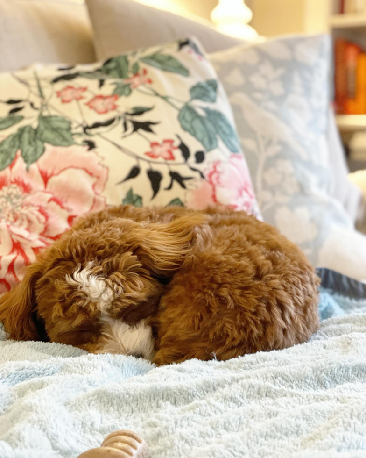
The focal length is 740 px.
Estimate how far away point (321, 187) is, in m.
1.42
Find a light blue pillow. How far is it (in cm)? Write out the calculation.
Pixel: (288, 137)
Edges: (266, 42), (322, 266)
Size in pixels = √((322 - 266)² + (266 - 42)²) = 231 px
Real size ≈ 44.0 cm
Depth = focal length × real size / size in pixels = 740 × 44.0 / 231 = 141.0 cm
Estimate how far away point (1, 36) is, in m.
1.30
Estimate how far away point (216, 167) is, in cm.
118.8
